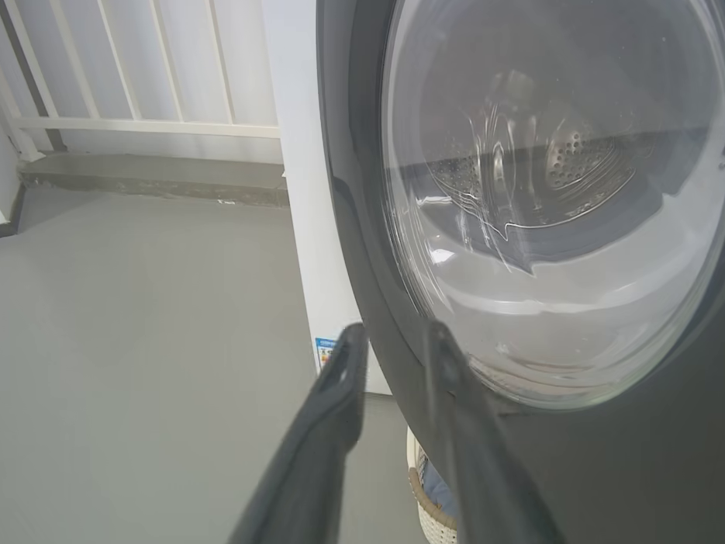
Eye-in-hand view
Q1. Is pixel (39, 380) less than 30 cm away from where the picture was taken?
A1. No

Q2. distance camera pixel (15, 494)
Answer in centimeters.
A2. 54.4 cm

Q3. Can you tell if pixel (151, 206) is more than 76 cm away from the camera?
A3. Yes

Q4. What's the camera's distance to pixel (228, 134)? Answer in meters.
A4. 1.293 m

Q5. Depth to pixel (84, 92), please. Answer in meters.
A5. 1.290 m

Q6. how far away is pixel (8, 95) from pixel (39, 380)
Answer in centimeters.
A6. 111.5 cm

